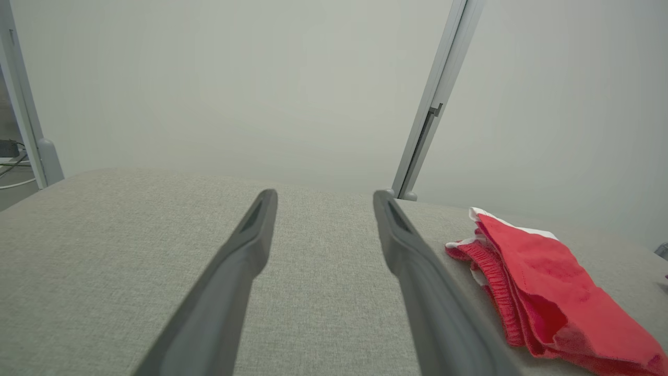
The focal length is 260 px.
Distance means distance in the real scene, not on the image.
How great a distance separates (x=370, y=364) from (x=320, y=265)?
103mm

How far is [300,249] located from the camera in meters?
0.29

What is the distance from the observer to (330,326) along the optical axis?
21.2 centimetres

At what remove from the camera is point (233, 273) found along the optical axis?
6.7 centimetres

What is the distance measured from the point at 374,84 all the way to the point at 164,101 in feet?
1.74

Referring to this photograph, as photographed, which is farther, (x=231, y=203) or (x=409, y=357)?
(x=231, y=203)

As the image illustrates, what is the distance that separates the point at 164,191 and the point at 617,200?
1.26 metres

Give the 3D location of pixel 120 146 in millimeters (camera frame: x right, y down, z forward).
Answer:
(-586, -89, 687)

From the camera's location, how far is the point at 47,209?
11.36 inches

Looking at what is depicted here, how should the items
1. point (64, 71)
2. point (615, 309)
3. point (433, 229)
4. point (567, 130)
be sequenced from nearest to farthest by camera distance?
point (615, 309), point (433, 229), point (64, 71), point (567, 130)

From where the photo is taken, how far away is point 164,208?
320 millimetres

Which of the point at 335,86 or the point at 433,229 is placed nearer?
the point at 433,229

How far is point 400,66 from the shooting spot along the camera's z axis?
61.4cm

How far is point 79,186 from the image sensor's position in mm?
346

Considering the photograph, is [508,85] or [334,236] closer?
[334,236]

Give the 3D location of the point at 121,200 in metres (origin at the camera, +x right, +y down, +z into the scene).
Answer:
(-0.275, 0.028, 0.325)

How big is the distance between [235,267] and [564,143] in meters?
0.95

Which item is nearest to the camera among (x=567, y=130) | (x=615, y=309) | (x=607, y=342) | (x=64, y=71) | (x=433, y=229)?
(x=607, y=342)

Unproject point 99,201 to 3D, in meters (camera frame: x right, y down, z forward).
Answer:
(-0.297, 0.028, 0.315)

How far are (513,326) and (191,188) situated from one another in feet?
1.37

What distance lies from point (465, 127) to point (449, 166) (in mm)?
119

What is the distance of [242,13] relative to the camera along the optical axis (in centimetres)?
55.8

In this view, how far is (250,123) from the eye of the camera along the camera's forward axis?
26.28 inches
